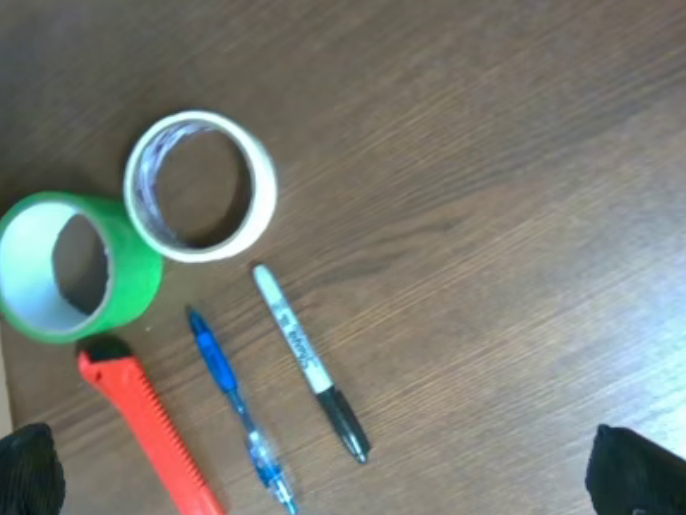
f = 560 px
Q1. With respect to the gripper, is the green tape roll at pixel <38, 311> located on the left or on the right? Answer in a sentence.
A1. Relative to my fingers, the green tape roll at pixel <38, 311> is on my left.

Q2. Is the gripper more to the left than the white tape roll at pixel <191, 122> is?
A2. No

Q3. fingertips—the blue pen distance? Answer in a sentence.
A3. The blue pen is located 27.8 centimetres from the end effector's fingertips.

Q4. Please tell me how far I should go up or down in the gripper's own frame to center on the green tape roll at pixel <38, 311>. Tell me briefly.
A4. It's 11.0 centimetres down.

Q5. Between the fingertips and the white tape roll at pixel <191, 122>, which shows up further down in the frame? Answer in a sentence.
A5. In the frame, the fingertips appear further down.

